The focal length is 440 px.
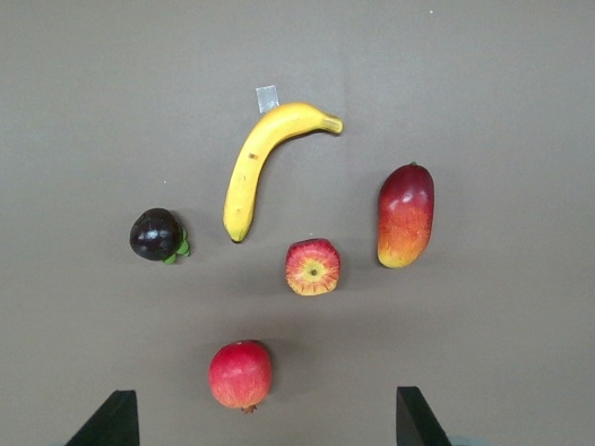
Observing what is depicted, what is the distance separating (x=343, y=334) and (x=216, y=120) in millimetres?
312

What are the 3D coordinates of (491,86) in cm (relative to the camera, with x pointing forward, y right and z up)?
(51.8, 22.9, 16.1)

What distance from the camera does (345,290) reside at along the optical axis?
1.820ft

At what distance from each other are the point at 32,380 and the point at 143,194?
0.303m

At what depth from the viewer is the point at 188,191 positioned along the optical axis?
1.795 feet

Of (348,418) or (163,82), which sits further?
(348,418)

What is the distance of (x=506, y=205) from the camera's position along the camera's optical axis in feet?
1.751

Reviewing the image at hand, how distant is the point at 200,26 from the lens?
0.522m

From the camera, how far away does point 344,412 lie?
575mm

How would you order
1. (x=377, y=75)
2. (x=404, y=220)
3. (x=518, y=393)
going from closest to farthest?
(x=404, y=220), (x=377, y=75), (x=518, y=393)

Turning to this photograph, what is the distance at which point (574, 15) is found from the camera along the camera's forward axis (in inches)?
19.89

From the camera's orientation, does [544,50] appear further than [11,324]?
No

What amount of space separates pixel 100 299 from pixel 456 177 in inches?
18.82

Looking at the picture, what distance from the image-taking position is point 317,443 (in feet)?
1.910

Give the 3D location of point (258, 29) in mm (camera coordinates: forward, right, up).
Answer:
(520, -46, 227)

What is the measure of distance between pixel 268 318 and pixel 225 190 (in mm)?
172

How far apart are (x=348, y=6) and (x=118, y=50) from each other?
0.280 m

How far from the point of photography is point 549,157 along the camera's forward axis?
525 millimetres

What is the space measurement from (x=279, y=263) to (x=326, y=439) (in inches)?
9.83

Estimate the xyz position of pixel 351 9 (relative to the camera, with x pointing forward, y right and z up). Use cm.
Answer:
(51.4, 6.2, 24.9)

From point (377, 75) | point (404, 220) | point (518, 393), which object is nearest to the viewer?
point (404, 220)

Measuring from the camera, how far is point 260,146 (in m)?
0.499

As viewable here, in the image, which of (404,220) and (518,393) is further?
(518,393)
